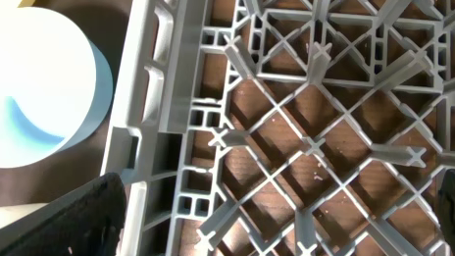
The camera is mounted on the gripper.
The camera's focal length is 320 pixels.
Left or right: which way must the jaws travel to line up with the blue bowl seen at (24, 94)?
left
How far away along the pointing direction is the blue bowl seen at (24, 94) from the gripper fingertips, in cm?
17.4 cm
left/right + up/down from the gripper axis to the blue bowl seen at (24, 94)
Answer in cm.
left by 22.2 cm, down by 5.3 cm
